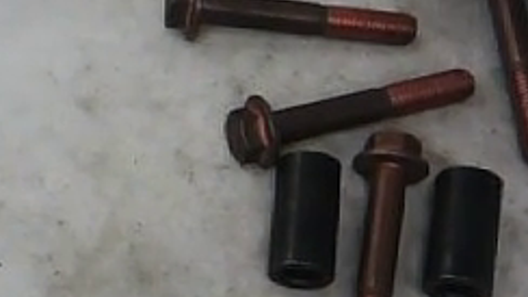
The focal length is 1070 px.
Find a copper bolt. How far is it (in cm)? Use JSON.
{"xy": [193, 7], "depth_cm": 30.6}
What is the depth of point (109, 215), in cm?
29.1
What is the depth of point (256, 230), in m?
0.292
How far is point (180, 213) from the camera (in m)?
0.293
